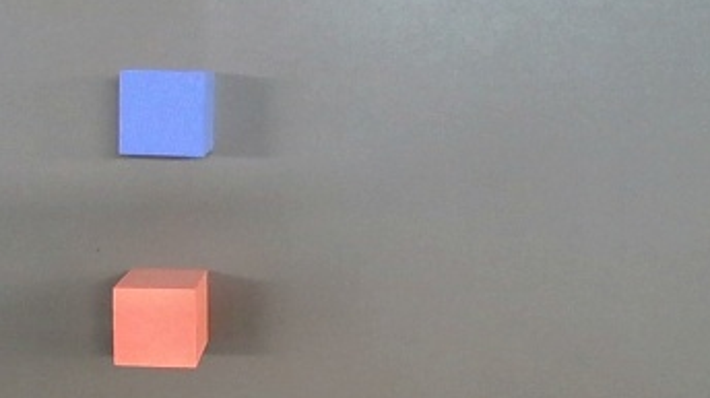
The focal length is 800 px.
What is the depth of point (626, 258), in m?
0.623
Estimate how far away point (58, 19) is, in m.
0.615
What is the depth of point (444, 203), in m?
0.623
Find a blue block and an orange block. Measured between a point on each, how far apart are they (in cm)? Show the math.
Blue block: pixel (168, 108), depth ≈ 56.0 cm
Orange block: pixel (159, 304), depth ≈ 58.3 cm
Offset across the image ≈ 14.1 cm
Depth offset = 58.3 - 56.0 = 2.3 cm
Distance = √(offset across the image² + depth offset²) = √(14.1² + 2.3²) = 14.3 cm
